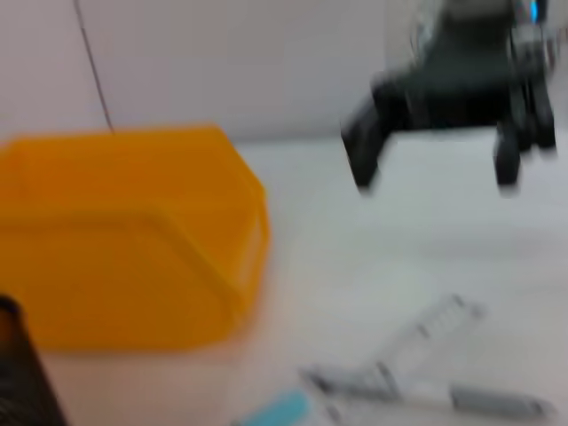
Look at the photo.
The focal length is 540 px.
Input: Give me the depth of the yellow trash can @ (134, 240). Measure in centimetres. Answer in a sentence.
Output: The distance from the camera to the yellow trash can @ (134, 240) is 33.5 centimetres.
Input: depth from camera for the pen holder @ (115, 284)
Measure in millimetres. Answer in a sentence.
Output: The pen holder @ (115, 284) has a depth from the camera of 358 millimetres.
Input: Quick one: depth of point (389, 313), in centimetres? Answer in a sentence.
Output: The distance between the lens and point (389, 313) is 39.0 centimetres.
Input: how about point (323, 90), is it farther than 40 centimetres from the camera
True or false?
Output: true
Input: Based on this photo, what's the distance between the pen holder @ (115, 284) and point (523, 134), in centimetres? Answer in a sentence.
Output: Measured in 3D, the distance from the pen holder @ (115, 284) to point (523, 134) is 26.1 centimetres.
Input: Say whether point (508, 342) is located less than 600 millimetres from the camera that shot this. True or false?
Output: true
